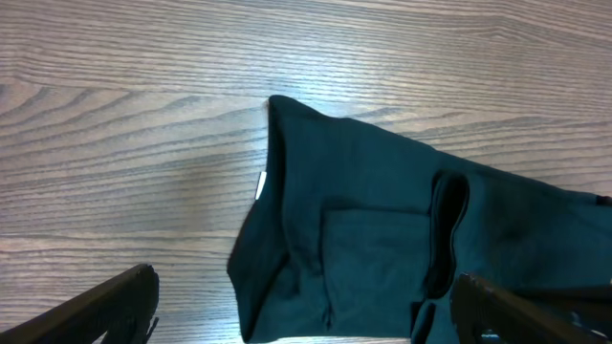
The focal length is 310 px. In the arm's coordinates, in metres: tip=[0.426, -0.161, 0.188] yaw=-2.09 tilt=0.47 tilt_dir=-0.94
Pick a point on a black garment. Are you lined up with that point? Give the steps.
Black garment: pixel (381, 215)
Where the gripper would land: (263, 202)
Offset right in the image ≈ 0.111 m
Offset up in the image ≈ -0.014 m
Image right, in the arm's axes = (cos(yaw), sin(yaw)) = (cos(-2.09), sin(-2.09)) = (-0.496, -0.868)
Image up, in the arm's axes = (-sin(yaw), cos(yaw)) = (0.868, -0.496)
Move = offset right × image right + offset up × image up = 0.111 × (-0.496, -0.868) + (-0.014) × (0.868, -0.496) = (-0.067, -0.089) m
Goal = tip + move = (0.426, -0.161) + (-0.067, -0.089) = (0.359, -0.250) m
Distance to move = √((-0.067)² + (-0.089)²) = 0.111 m
Lined up (within 0.02 m)? 0.111 ≥ 0.02, so no
